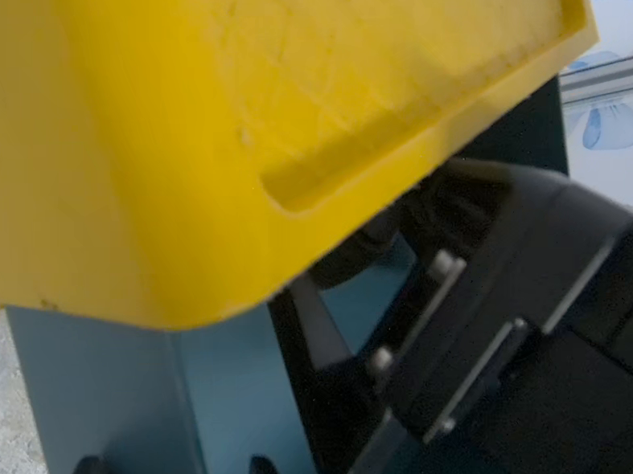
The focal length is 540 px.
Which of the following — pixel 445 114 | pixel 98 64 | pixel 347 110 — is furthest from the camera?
pixel 445 114

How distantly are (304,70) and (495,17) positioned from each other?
82 millimetres

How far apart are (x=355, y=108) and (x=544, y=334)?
0.06 m

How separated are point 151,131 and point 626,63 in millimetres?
825

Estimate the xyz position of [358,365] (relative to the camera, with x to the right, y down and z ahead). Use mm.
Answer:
(7, 26, 131)

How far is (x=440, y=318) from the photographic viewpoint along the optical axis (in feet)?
0.38

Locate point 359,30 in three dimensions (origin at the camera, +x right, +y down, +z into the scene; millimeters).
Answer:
(7, -33, 93)

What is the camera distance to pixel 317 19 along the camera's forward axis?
0.08 m

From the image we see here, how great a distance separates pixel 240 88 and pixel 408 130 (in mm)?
42

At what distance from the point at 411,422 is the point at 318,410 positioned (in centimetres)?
2.1

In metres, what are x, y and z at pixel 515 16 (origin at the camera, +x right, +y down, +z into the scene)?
(0.050, -0.055, 0.155)

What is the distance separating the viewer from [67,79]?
2.12 inches

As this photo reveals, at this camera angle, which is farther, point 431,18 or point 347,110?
point 431,18

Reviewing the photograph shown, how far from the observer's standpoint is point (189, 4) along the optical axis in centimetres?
5.6

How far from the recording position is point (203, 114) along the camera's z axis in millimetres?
58

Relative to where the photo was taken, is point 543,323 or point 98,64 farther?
point 543,323

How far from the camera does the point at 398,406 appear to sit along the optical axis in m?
0.12

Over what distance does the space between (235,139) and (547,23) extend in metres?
0.15

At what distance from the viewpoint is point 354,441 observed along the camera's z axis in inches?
4.76

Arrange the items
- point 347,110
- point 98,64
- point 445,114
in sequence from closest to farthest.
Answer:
1. point 98,64
2. point 347,110
3. point 445,114

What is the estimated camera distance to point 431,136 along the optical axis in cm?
10.4

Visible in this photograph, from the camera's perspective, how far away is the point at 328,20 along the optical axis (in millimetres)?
85
